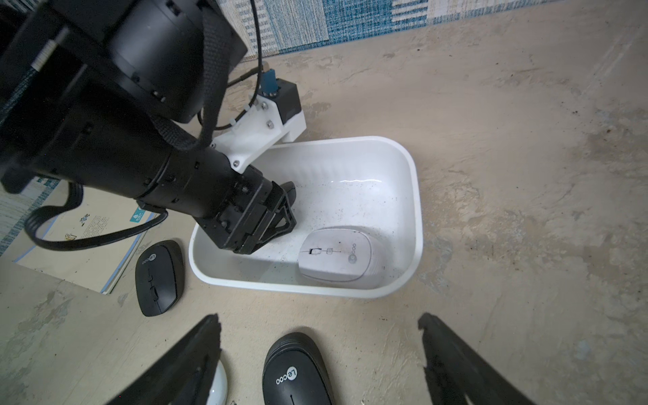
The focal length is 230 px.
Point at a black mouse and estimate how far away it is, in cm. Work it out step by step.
Position in the image: (160, 266)
Edges: (155, 243), (164, 312)
Span in the image = sqrt((164 - 155)^2 + (312 - 243)^2) = 70 px
True span: about 8.9 cm
Distance from the camera = focal length * true span / span in the image = 230 * 8.9 / 70 = 29.2 cm
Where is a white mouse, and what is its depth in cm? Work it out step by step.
Position in the image: (340, 259)
Edges: (299, 251), (383, 263)
Span in the image = sqrt((383 - 299)^2 + (263 - 251)^2) = 85 px
True span: about 9.6 cm
Distance from the camera = focal length * true span / span in the image = 230 * 9.6 / 85 = 26.0 cm
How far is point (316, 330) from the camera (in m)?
0.246
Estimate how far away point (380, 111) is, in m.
0.376
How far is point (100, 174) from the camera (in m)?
0.129
